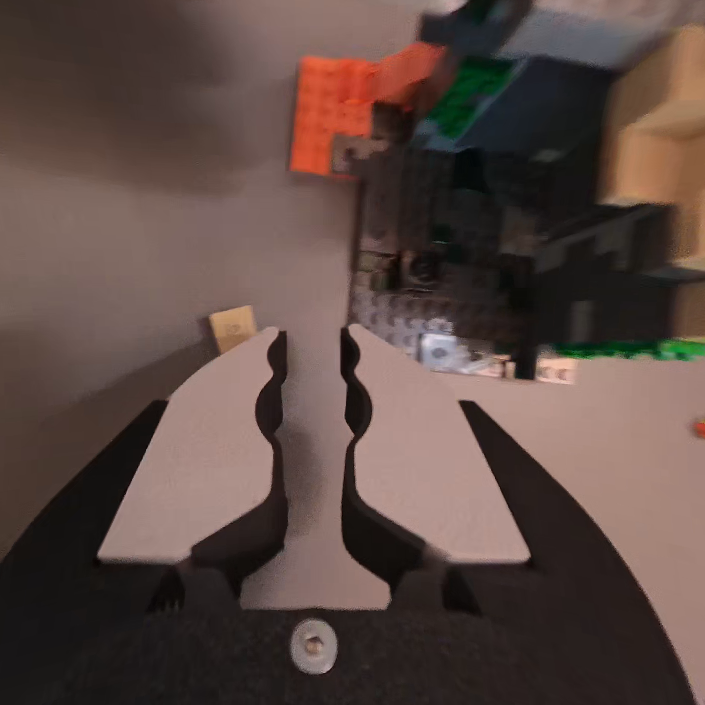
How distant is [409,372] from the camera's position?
106 millimetres

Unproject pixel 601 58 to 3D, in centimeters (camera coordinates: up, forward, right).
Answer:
(7.3, 10.9, 6.0)

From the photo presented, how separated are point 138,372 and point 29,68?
13.1cm

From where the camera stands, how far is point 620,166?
0.11m

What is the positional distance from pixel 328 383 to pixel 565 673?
139 mm

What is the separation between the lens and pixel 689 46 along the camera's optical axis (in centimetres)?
9.9

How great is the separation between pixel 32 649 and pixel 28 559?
0.047ft

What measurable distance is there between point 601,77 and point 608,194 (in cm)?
5.3

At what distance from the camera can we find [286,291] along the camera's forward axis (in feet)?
0.58

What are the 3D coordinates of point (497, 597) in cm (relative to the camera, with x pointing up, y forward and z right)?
(-3.5, 6.0, 2.0)

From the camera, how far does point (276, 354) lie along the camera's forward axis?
110 millimetres

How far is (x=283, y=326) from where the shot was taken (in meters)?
0.18

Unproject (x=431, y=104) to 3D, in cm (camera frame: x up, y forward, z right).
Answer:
(9.2, 15.6, 2.8)

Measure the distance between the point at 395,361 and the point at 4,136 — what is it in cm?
18.3

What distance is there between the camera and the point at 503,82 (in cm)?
13.7

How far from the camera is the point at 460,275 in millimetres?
187

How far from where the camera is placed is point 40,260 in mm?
157
